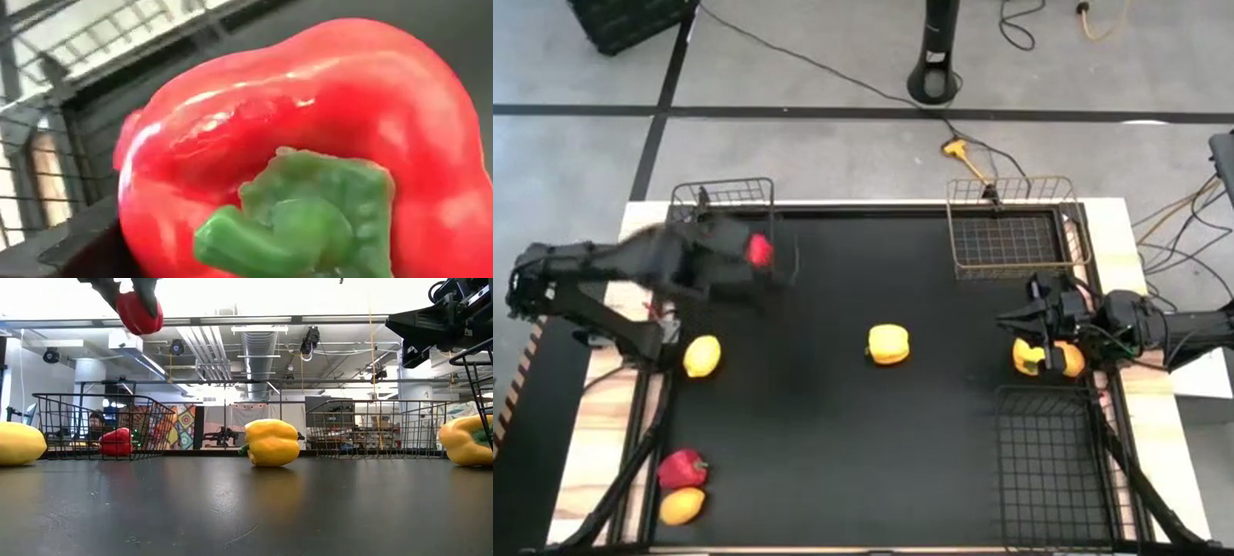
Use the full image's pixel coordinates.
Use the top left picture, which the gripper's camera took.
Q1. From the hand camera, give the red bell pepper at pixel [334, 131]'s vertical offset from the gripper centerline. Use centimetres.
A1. Up by 3.0 centimeters

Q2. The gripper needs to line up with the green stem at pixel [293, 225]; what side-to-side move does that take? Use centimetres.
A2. Left by 0.5 centimeters

